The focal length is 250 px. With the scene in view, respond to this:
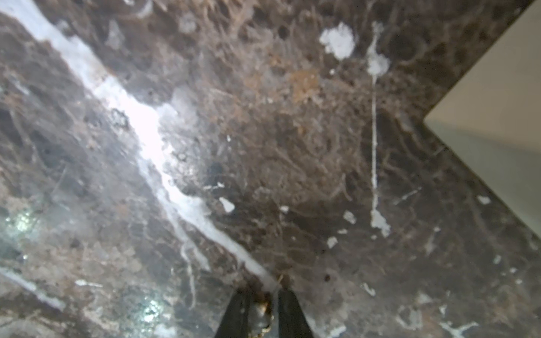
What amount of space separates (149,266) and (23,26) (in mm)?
79

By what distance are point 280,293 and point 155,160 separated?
6.2 cm

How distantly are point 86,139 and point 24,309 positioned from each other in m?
0.076

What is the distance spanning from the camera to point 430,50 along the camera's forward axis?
0.071 meters

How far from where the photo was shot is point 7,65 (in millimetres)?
71

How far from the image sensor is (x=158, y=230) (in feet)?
0.288

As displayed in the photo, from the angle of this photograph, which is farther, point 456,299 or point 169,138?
point 456,299

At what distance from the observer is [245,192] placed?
0.084 m

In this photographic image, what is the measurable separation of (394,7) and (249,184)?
62 mm

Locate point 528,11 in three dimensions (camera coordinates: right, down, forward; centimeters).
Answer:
(6.7, -3.9, 6.7)

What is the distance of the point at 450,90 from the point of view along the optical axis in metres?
0.075

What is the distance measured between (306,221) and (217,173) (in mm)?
34

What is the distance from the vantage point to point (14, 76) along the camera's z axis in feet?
0.234

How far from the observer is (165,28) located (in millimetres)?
68

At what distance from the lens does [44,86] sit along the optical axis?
0.238ft

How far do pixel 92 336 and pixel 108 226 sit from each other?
0.051 metres

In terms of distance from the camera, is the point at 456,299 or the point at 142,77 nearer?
the point at 142,77

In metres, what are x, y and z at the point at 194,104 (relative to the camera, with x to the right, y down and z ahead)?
(-0.023, -0.018, 0.075)

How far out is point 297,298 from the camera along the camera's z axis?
0.097m

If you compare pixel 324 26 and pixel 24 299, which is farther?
pixel 24 299

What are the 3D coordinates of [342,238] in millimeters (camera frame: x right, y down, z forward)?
(25, 23, 90)
